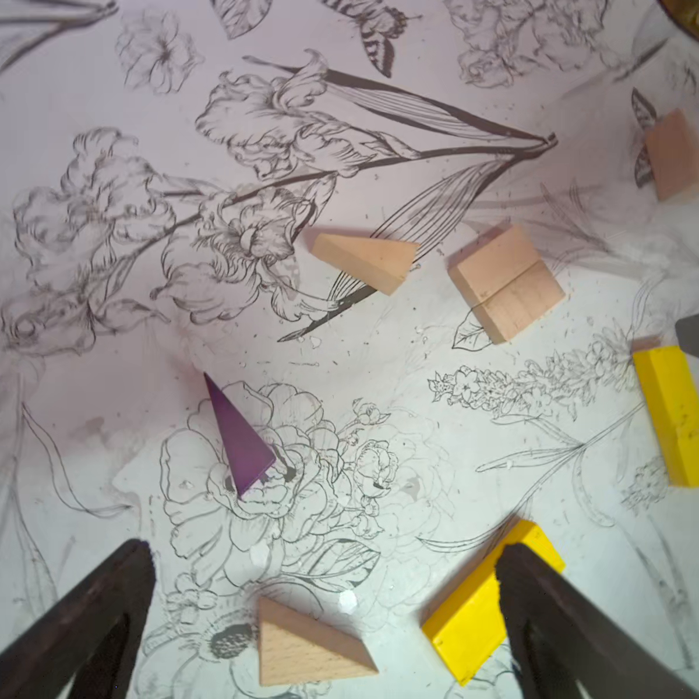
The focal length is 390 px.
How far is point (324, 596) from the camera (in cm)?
22.5
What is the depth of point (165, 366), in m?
0.23
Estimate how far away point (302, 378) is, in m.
0.25
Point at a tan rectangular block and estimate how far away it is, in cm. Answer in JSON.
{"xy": [686, 173], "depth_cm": 30.6}
